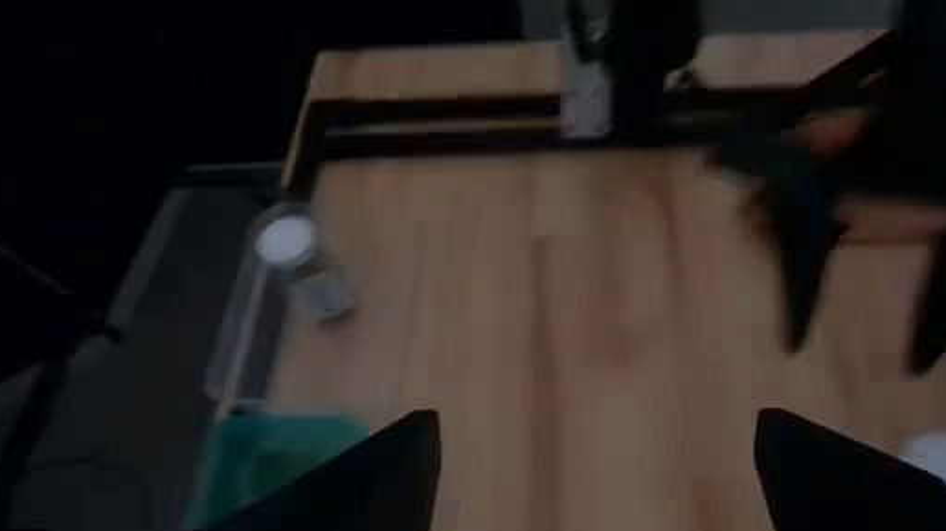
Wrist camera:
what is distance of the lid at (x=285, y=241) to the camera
49.3 cm
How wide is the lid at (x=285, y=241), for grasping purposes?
4.8 cm
